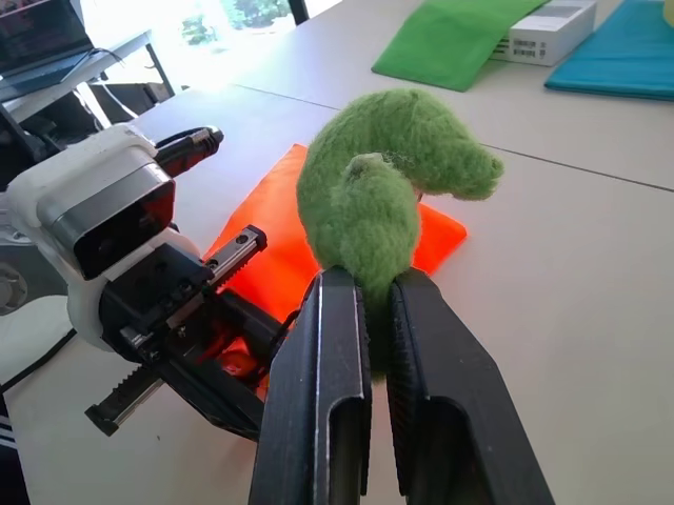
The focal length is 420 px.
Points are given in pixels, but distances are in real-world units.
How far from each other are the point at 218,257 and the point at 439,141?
0.131 meters

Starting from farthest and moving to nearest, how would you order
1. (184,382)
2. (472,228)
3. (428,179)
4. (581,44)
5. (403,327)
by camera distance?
(581,44) → (472,228) → (184,382) → (428,179) → (403,327)

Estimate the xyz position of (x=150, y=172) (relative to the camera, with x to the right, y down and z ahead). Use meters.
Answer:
(-0.066, -0.029, 0.148)

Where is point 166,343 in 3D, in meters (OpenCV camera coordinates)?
(-0.068, 0.037, 0.170)

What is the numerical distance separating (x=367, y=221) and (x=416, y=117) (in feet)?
0.107

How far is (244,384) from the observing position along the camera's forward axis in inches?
7.00

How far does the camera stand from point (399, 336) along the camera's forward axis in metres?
0.073

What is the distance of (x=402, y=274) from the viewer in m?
0.088

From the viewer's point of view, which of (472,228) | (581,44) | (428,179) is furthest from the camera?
(581,44)

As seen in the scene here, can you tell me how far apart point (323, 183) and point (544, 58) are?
418 millimetres

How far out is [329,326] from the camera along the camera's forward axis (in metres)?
0.068

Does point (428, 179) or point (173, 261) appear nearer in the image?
point (428, 179)

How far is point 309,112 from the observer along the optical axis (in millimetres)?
504

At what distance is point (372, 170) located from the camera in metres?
0.092

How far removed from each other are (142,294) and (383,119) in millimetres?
126

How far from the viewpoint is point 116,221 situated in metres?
0.141

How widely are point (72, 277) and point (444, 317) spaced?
0.158m

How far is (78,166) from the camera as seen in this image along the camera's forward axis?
13.7 cm

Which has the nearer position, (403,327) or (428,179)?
(403,327)

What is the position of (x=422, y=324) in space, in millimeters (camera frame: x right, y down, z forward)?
(15, 12, 71)

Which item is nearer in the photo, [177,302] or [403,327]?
[403,327]

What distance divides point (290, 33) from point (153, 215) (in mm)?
694

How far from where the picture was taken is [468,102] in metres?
0.415
